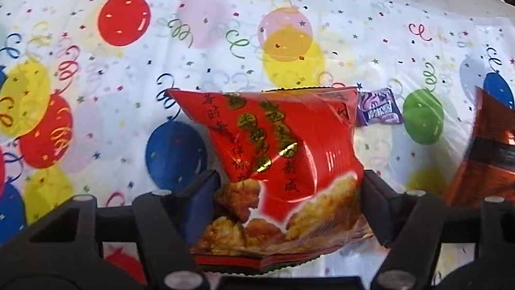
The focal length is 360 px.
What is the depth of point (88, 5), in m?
0.240
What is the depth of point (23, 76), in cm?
20.3
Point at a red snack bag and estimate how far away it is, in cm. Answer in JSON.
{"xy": [284, 146], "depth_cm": 13.4}
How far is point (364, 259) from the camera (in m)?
0.207
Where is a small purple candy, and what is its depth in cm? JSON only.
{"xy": [378, 106], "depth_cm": 26.0}
